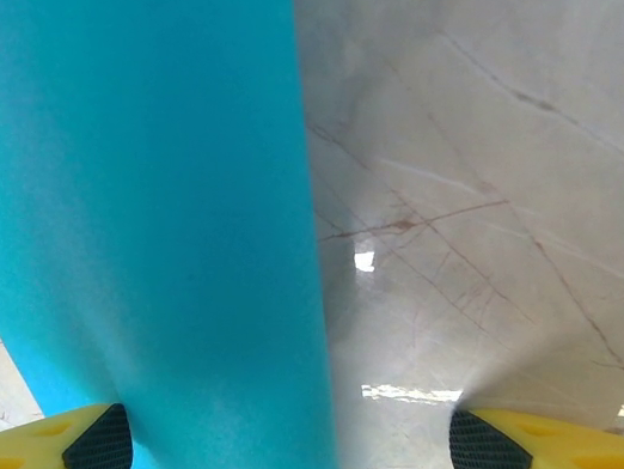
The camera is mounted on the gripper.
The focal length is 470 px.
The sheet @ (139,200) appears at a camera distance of 76 mm.
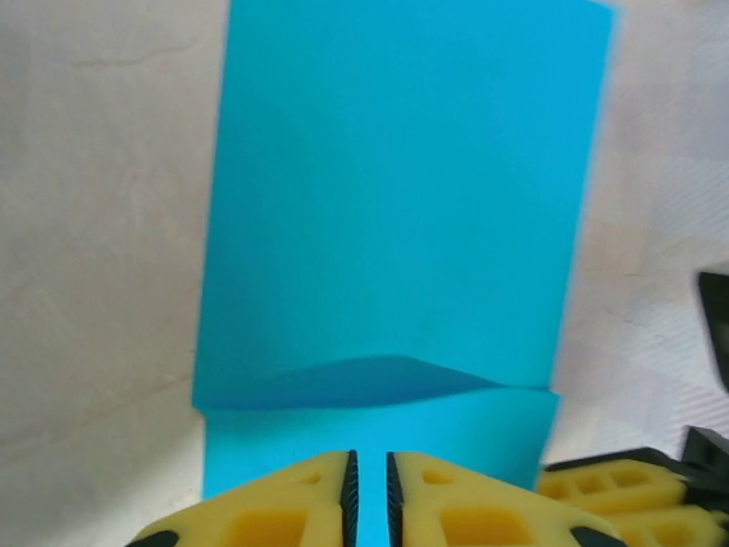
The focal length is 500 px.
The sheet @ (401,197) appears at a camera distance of 115 mm.
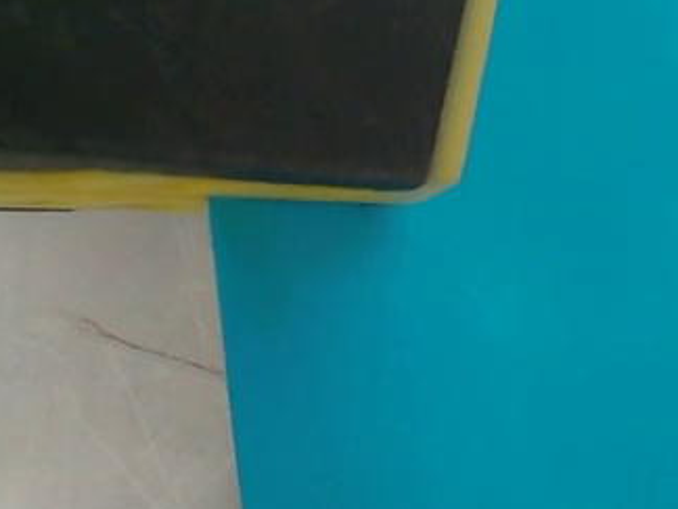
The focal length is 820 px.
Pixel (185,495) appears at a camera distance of 111 mm.
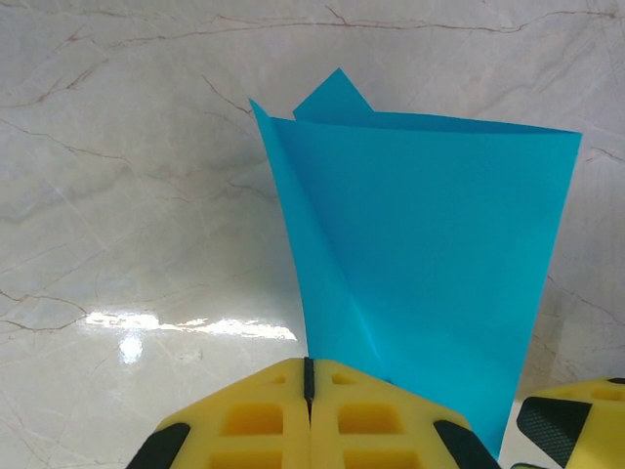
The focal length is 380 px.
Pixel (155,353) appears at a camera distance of 127 mm.
